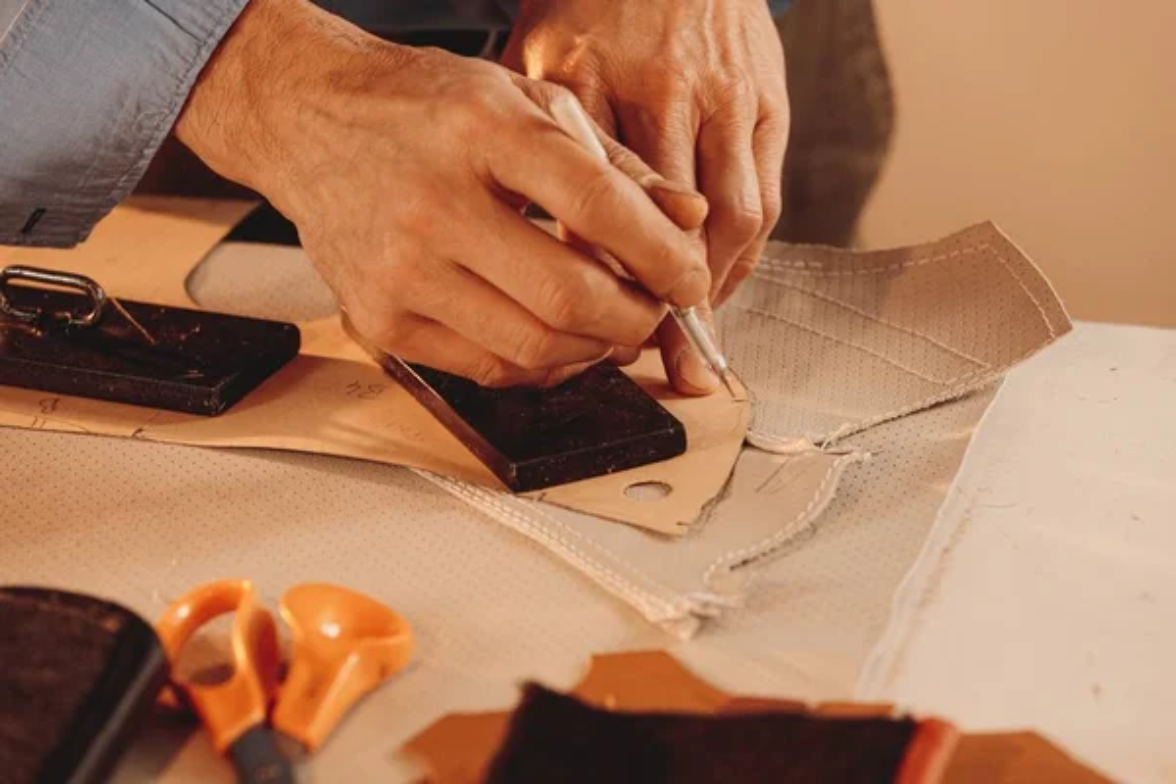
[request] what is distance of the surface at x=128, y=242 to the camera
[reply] 104.7cm.
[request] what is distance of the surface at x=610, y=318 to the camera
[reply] 79.8cm.
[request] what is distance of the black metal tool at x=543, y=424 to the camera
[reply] 83.0cm.
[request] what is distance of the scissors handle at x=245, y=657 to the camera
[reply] 68.5cm.
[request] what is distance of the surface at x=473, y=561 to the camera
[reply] 77.1cm.
